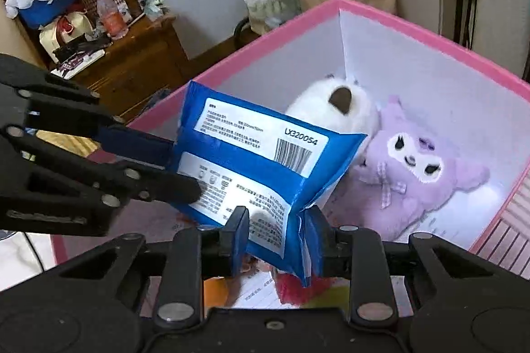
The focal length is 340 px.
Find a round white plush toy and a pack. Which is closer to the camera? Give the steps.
Round white plush toy: at (333, 103), depth ≈ 24.8 cm
Pack: at (265, 160), depth ≈ 16.9 cm
Depths: 16.9 < 24.8
Closer: pack
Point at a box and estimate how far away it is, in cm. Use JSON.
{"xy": [497, 119], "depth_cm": 20.1}
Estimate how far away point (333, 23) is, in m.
0.292
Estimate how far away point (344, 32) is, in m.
0.300
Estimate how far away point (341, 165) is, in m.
0.149
